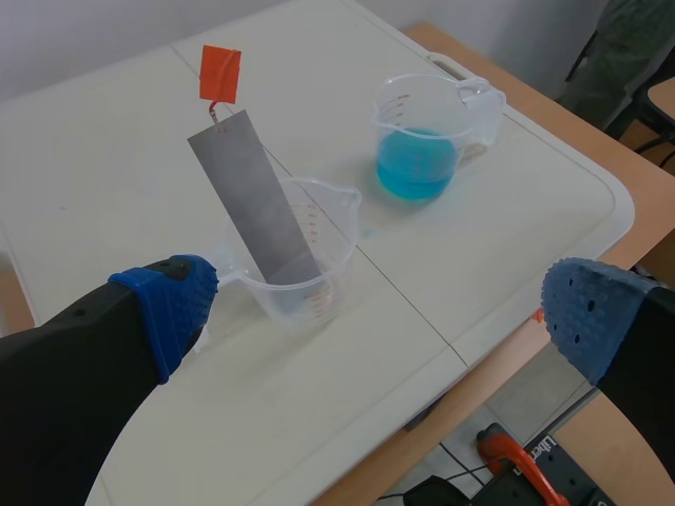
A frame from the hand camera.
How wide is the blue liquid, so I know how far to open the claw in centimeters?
Roughly 7.0 cm.
